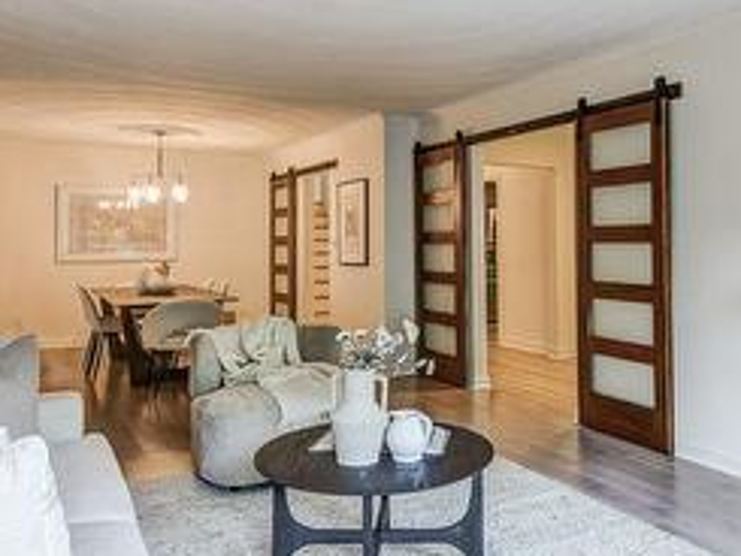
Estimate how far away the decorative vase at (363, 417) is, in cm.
268.9
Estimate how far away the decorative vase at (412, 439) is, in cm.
274.4
